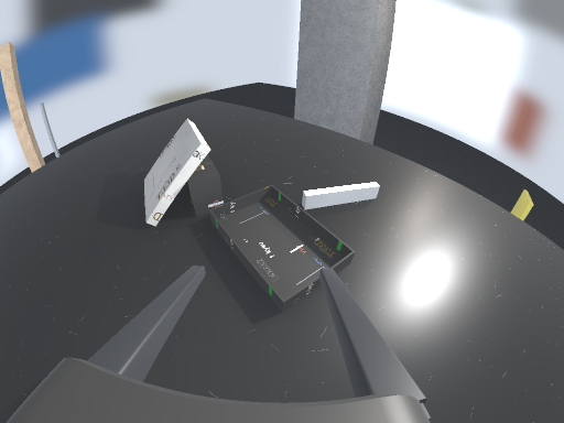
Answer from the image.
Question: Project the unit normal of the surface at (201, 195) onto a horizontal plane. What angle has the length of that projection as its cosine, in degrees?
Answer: 0

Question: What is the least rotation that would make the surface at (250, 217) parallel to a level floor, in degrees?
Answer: 0

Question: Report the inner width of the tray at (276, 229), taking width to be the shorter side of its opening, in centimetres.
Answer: 8.1

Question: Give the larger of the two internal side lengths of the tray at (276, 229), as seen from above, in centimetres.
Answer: 13.0

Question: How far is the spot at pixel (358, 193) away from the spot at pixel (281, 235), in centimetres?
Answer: 12.0

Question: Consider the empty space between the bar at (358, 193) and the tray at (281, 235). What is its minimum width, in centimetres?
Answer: 1.7

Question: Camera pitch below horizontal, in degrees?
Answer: 40

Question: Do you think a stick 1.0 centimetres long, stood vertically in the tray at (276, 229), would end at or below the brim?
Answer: Yes.

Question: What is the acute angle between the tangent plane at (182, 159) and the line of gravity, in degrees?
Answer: 47

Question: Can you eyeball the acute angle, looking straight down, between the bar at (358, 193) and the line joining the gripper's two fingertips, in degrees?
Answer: 16

